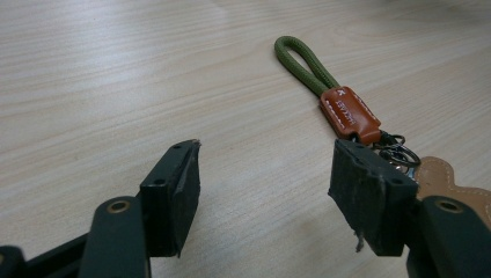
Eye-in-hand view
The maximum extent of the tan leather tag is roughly 0.04 m.
